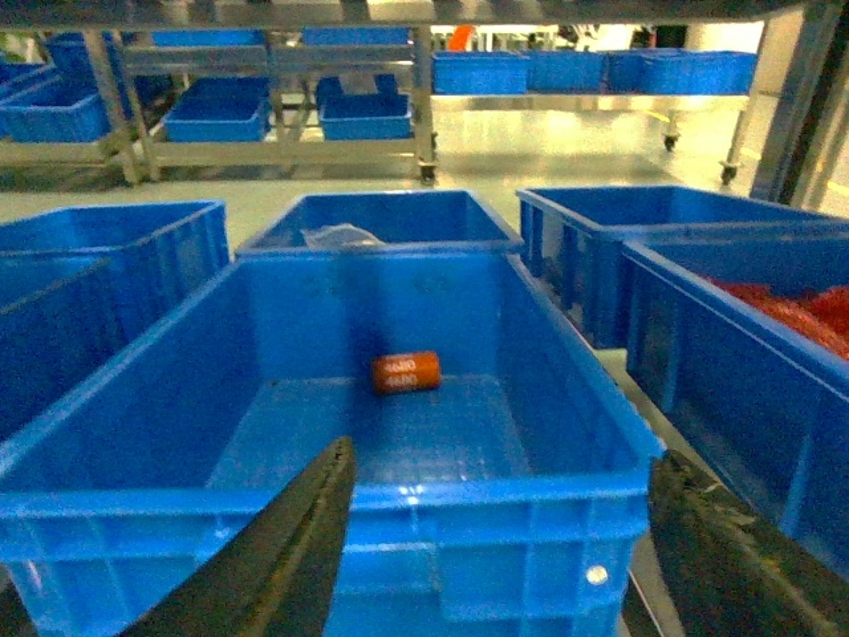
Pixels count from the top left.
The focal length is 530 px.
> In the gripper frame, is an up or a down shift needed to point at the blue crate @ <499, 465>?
Down.
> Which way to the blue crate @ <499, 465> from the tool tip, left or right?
Right.
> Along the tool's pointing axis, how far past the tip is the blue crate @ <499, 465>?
Approximately 30.7 cm.
